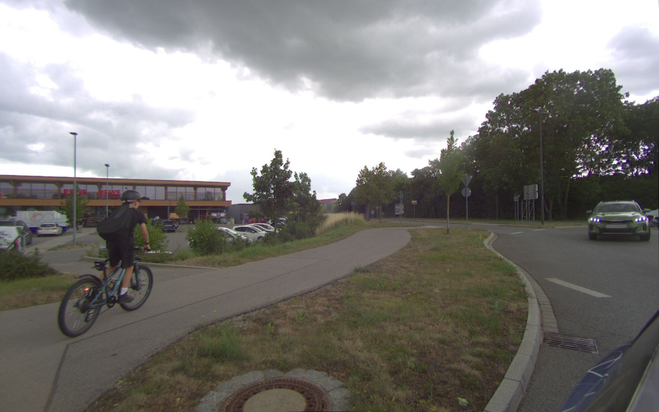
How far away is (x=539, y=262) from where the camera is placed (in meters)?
8.72

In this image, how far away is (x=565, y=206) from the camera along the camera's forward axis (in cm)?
3881

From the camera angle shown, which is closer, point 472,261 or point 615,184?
point 472,261

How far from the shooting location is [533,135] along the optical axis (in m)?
41.1

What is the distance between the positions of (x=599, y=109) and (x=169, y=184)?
66.9 meters

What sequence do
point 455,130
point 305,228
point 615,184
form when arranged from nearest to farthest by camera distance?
point 455,130
point 305,228
point 615,184

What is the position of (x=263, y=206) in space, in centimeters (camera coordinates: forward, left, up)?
(2067, 375, -24)

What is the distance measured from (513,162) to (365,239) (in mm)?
27768

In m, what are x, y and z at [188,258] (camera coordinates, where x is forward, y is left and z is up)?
(9.74, 3.91, -1.55)

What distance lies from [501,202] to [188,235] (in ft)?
142

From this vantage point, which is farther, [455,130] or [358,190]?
[358,190]

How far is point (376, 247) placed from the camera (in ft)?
38.2

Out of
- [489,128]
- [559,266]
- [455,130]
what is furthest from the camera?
[489,128]

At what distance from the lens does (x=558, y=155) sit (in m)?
42.4

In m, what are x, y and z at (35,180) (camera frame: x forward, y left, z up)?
(57.35, 48.82, 3.43)

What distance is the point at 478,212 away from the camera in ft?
160

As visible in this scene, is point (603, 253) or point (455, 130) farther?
point (455, 130)

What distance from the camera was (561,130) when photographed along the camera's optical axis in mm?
43139

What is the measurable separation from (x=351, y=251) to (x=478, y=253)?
366 centimetres

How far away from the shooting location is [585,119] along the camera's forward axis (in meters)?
36.5

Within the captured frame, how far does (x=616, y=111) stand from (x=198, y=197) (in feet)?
215

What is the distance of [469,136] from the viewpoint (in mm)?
66748

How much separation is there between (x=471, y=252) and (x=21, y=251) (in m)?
11.7
